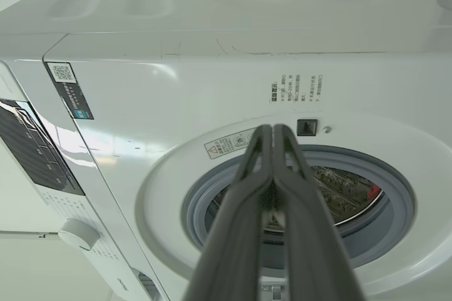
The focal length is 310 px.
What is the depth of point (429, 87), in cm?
28.5
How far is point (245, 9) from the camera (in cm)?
35.2
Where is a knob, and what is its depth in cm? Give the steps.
Position in the image: (77, 234)
Endpoints: (63, 226), (94, 243)
Size in the image = sqrt((94 - 63)**2 + (243 - 226)**2) = 35 px
Real size ~ 5.1 cm
Depth = focal length * real size / size in the image = 310 * 5.1 / 35 = 45.2 cm
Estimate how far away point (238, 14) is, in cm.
33.9
